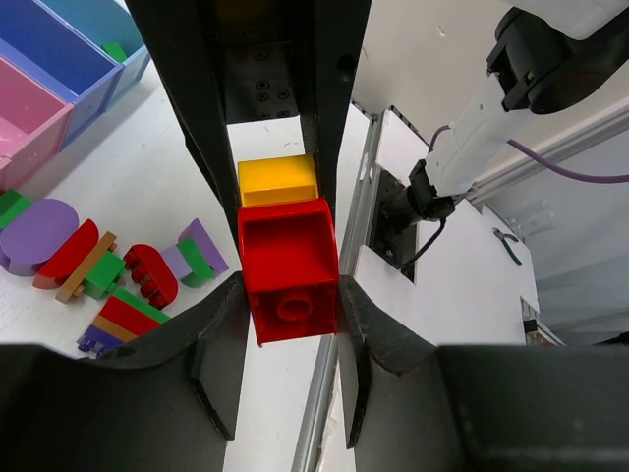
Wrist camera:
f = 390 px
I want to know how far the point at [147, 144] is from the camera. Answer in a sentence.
The depth is 0.441 m.

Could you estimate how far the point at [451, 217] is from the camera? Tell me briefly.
Estimated at 0.853 m.

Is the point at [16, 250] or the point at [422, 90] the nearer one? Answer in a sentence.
It looks like the point at [16, 250] is nearer.

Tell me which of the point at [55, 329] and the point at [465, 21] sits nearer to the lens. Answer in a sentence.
The point at [55, 329] is in front.

